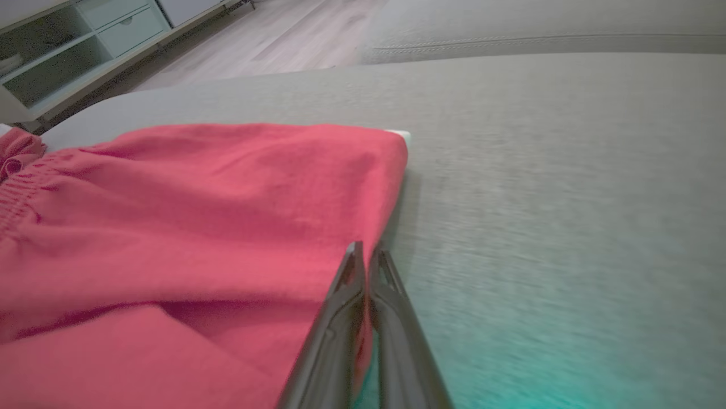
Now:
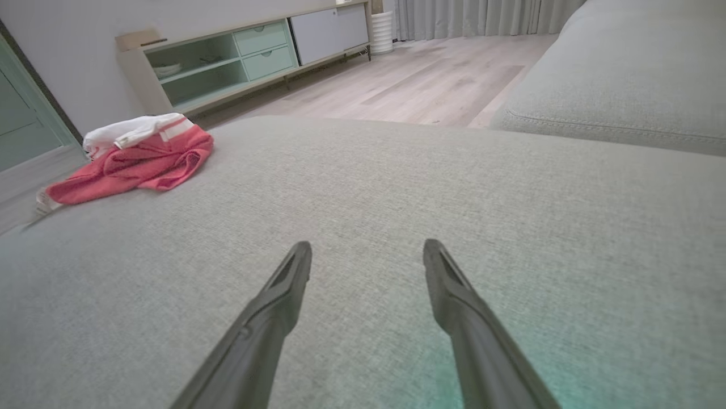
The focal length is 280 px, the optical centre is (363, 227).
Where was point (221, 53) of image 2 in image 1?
[68, 30]
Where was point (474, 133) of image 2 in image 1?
[305, 74]
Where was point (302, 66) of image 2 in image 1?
[174, 28]
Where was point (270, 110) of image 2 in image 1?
[150, 87]
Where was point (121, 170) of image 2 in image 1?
out of view
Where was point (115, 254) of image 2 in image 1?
out of view
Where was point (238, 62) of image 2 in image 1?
[94, 38]
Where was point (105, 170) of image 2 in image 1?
out of view
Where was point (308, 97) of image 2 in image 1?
[191, 64]
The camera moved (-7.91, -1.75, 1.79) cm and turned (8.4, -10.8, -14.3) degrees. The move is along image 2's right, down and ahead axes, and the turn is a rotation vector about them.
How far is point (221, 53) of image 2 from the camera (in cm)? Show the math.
Same point in image 1: (68, 30)
Lens distortion: too large to triangulate
Estimated depth ≈ 180.6 cm
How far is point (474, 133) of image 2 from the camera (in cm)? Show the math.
Same point in image 1: (305, 74)
Lens distortion: small
With the camera's turn undone = (305, 74) rotated by (-8.4, 10.8, 14.3) degrees = (392, 122)
Disparity in x = 392 - 474 = -82 px
Pixels from centre = 392 - 363 = 29 px
Depth = (focal length * move right - pixels from centre * move ahead) / disparity = (280 * (-7.91) - 29 * 1.79) / (-82) = (-2214.8 - 51.91) / (-82) = -2266.71 / (-82) = 27.6 cm
